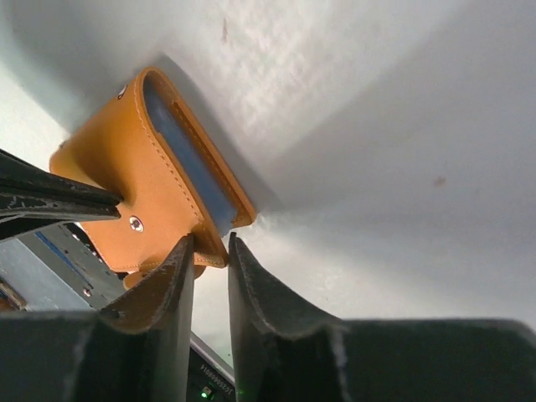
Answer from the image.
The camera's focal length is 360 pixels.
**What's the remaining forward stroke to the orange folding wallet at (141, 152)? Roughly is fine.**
That'd be 2 cm.

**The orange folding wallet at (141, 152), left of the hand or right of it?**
The orange folding wallet at (141, 152)? left.

